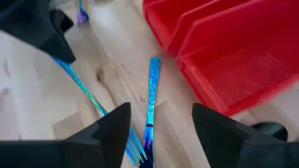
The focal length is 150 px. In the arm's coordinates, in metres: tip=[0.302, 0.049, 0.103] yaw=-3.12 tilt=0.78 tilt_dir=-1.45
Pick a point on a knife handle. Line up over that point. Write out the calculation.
Knife handle: at (151, 95)
Where the gripper would land: (163, 129)
Offset right in the picture ≈ -0.016 m
Offset up in the picture ≈ 0.052 m
Picture right, in the arm's axes = (cos(yaw), sin(yaw)) = (cos(-3.12), sin(-3.12)) = (-1.000, -0.022)
Picture up, in the arm's axes = (-sin(yaw), cos(yaw)) = (0.022, -1.000)
Move = offset right * picture right + offset up * picture up = -0.016 * (-1.000, -0.022) + 0.052 * (0.022, -1.000) = (0.017, -0.052) m
Target = tip + move = (0.302, 0.049) + (0.017, -0.052) = (0.319, -0.003) m
Length of the move = sqrt(0.017^2 + (-0.052)^2) = 0.055 m
Already lined up (within 0.02 m)? 0.055 >= 0.02, so no
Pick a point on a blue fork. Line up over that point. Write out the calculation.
Blue fork: at (101, 110)
Where the gripper would land: (163, 129)
Offset right in the picture ≈ -0.095 m
Offset up in the picture ≈ 0.030 m
Picture right, in the arm's axes = (cos(yaw), sin(yaw)) = (cos(-3.12), sin(-3.12)) = (-1.000, -0.022)
Picture up, in the arm's axes = (-sin(yaw), cos(yaw)) = (0.022, -1.000)
Move = offset right * picture right + offset up * picture up = -0.095 * (-1.000, -0.022) + 0.030 * (0.022, -1.000) = (0.096, -0.028) m
Target = tip + move = (0.302, 0.049) + (0.096, -0.028) = (0.398, 0.021) m
Length of the move = sqrt(0.096^2 + (-0.028)^2) = 0.100 m
Already lined up (within 0.02 m)? 0.100 >= 0.02, so no
